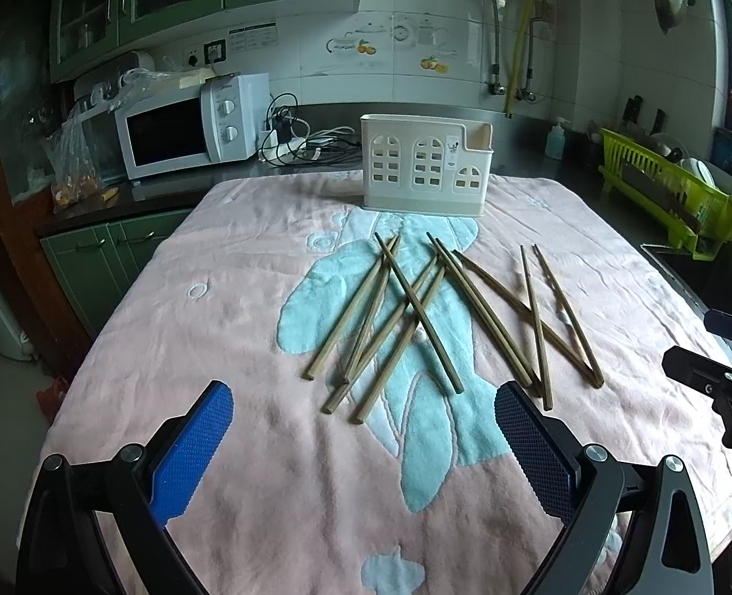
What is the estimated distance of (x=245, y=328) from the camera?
290mm

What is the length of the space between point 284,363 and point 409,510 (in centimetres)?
15.2

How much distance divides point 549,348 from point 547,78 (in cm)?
123.4

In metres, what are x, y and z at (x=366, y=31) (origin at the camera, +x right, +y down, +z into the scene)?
(0.004, -0.915, 0.843)

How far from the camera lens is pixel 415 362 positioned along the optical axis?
26.4 cm

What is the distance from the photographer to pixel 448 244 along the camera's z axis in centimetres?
40.8

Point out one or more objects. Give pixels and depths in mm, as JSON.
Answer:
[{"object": "holder", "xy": [427, 163], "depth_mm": 432}, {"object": "chopsticks", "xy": [413, 325], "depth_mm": 290}, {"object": "microwave", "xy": [188, 131], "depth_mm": 713}, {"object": "towel", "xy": [235, 321], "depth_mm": 297}]

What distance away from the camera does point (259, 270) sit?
1.185ft

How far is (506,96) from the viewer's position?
0.983m

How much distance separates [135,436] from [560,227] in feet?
2.019

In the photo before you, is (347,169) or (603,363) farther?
(347,169)

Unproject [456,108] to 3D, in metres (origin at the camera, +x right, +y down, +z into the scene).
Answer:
(0.336, -0.698, 1.024)

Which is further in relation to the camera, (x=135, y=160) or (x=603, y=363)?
(x=135, y=160)

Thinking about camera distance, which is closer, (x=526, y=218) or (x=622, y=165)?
(x=526, y=218)

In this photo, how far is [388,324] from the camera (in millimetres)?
292

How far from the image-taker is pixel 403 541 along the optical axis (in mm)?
152

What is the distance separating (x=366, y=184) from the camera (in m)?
0.474

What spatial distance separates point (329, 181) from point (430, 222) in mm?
244
